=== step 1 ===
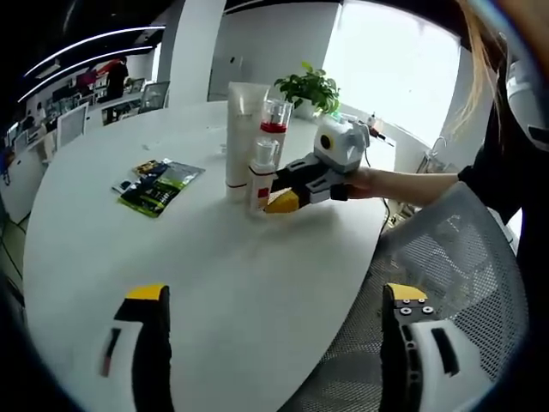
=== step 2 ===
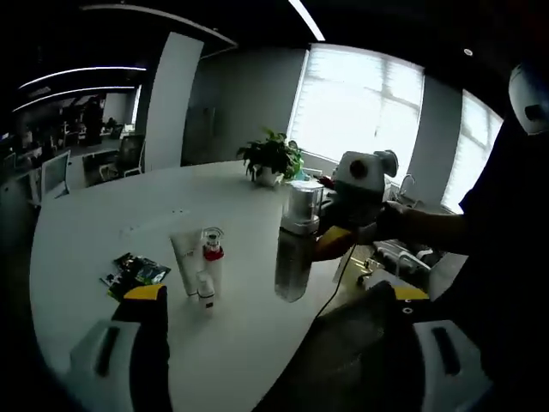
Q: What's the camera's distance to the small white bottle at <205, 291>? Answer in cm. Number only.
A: 27.0
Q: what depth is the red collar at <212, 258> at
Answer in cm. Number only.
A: 31.2
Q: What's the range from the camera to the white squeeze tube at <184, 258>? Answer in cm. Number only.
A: 27.0
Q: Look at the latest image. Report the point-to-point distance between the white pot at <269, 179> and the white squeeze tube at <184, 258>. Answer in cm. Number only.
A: 89.0
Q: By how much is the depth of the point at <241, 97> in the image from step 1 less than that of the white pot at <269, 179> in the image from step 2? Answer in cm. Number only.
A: 92.3
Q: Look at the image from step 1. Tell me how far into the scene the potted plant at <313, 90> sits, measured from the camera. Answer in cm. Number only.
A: 85.5
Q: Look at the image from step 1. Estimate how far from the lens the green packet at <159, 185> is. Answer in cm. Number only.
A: 28.9
